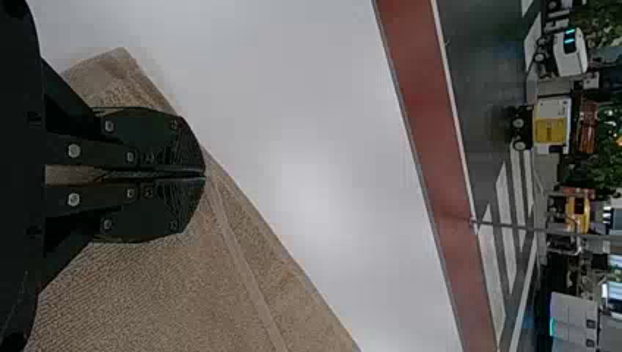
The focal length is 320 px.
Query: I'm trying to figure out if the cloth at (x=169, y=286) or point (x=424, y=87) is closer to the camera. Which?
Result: cloth at (x=169, y=286)
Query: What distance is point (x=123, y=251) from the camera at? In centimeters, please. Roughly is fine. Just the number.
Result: 18
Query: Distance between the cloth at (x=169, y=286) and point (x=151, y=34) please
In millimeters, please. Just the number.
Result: 154
